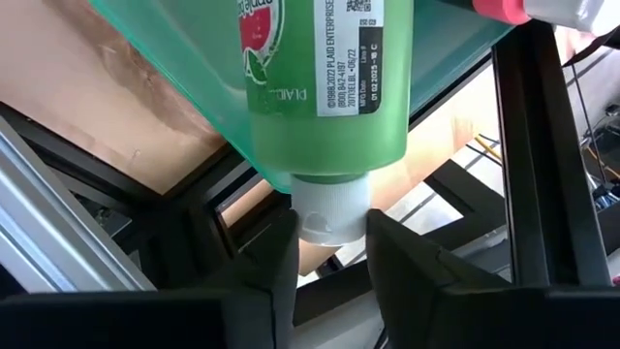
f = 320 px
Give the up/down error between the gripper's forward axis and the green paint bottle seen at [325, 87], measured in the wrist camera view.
4.8 centimeters up
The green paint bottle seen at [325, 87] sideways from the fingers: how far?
0.6 centimeters to the left
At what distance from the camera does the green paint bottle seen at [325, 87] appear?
7.7 centimeters
